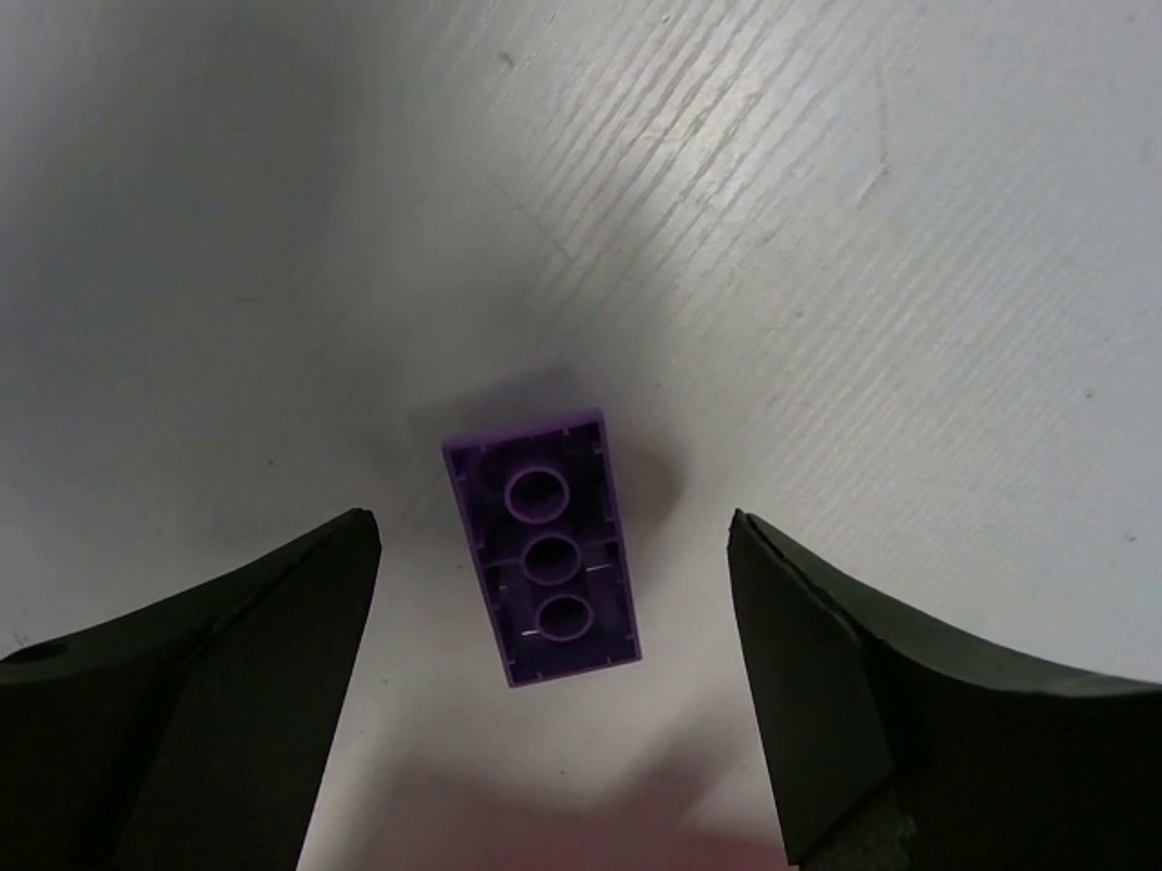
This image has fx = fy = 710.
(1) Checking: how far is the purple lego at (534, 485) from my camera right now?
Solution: about 5.7in
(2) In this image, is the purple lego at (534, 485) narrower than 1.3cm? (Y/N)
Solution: N
